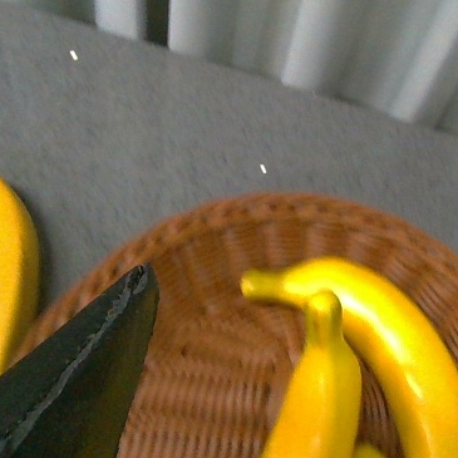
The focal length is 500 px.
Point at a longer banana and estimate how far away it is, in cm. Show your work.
Pixel: (319, 417)
Endpoints: (294, 374), (361, 391)
Size in pixels = sqrt((361 - 294)^2 + (391 - 374)^2) = 69 px
Real size: about 3.0 cm
Distance from the camera = focal length * real size / size in pixels = 500 * 3.0 / 69 = 21.7 cm
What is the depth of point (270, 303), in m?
0.297
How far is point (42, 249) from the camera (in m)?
0.305
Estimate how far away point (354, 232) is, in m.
0.295
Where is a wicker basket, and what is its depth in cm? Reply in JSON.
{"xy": [223, 351], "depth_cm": 27.5}
